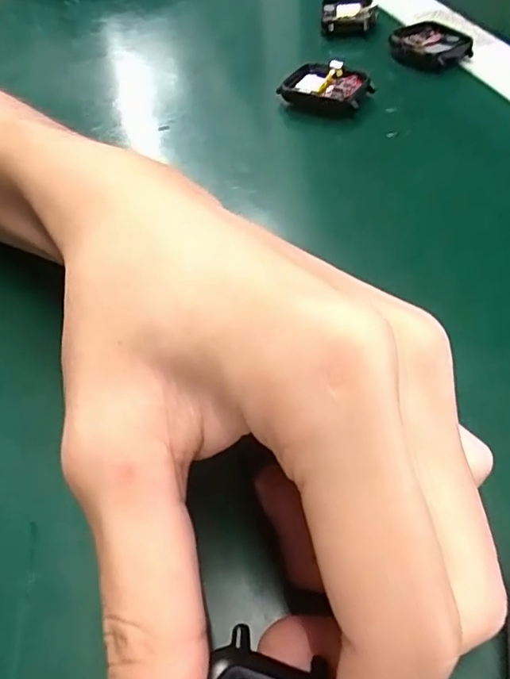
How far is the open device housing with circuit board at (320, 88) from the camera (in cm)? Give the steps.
Edges: (286, 77), (372, 94)
Real size: about 4.9 cm
Size in the image = sqrt((372 - 286)^2 + (94 - 77)^2) = 88 px
Focal length: about 520 px
Depth = focal length * real size / size in the image = 520 * 4.9 / 88 = 29.0 cm
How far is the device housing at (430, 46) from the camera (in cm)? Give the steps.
Edges: (388, 45), (473, 45)
Real size: about 5.2 cm
Size in the image = 473 - 388 = 85 px
Depth = focal length * real size / size in the image = 520 * 5.2 / 85 = 31.8 cm
